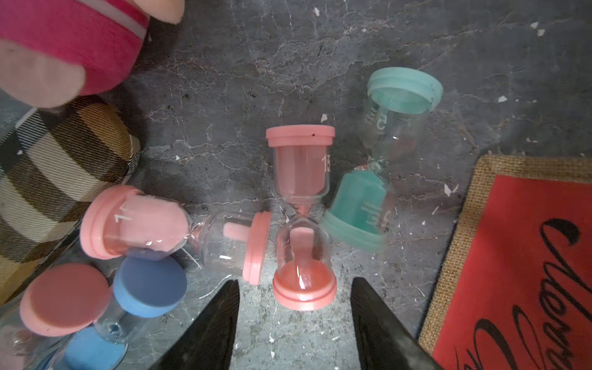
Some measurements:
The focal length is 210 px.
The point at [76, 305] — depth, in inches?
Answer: Looks like 5.3 in.
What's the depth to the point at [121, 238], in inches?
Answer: Close to 4.7 in.
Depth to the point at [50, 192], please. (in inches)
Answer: 4.6 in.
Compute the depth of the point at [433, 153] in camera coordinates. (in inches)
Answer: 6.2 in from the camera.
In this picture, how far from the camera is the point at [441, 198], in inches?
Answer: It's about 6.3 in away.
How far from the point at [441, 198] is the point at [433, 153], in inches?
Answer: approx 1.3 in
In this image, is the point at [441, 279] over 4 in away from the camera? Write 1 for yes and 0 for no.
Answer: 1
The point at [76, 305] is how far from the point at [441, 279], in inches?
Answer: It comes to 10.3 in.
